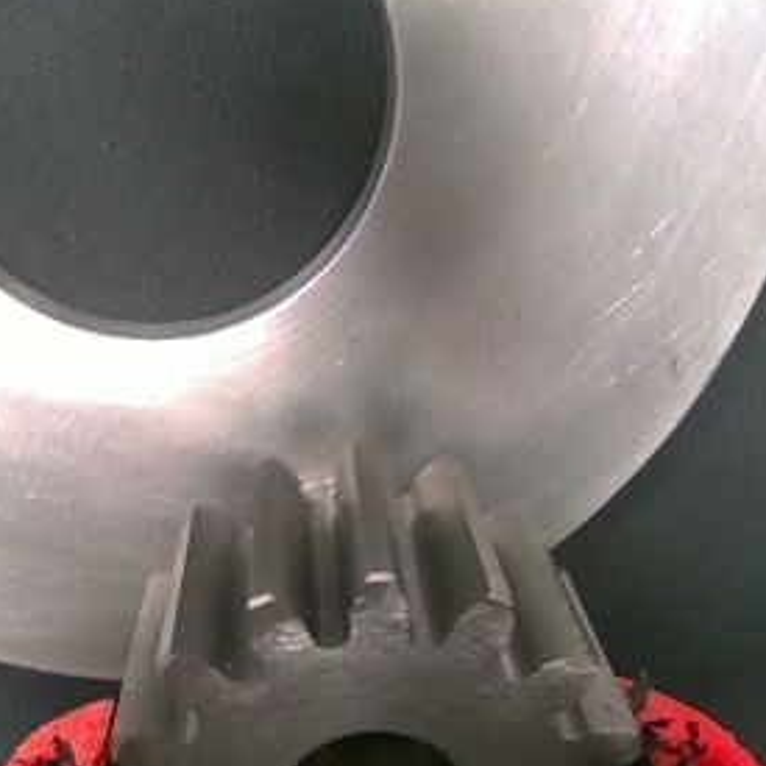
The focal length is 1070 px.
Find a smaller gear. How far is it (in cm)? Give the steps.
Position in the image: (455, 725)
Endpoints: (114, 734), (629, 714)
Size in the image = √((629 - 114)² + (734 - 714)²) = 515 px
Physical size ≈ 3.8 cm
Distance from the camera = focal length × physical size / size in the image = 1070 × 3.8 / 515 = 7.9 cm
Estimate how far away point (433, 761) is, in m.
0.088
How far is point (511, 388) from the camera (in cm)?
11.9
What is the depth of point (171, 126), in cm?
11.3
